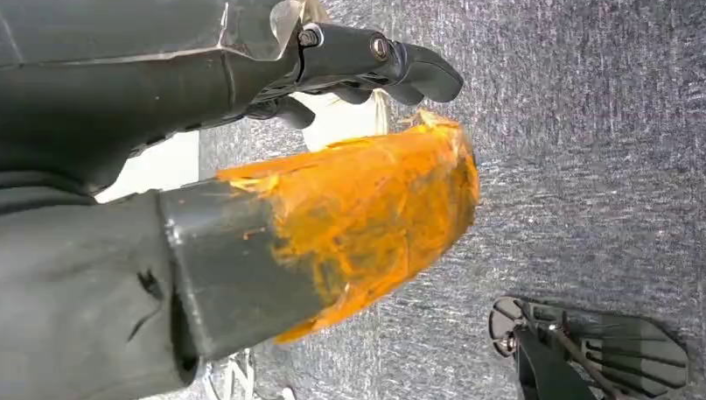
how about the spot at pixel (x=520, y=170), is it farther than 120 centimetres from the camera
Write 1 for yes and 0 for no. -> 0
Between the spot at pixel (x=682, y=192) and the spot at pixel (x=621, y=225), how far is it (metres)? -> Approx. 0.067 metres.
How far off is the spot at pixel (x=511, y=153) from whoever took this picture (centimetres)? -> Approx. 51.9 centimetres.
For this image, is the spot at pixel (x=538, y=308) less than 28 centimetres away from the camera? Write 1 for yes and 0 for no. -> 0
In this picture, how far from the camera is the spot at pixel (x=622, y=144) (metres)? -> Approx. 0.430 metres.
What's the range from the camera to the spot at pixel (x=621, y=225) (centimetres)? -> Approx. 43.2 centimetres.
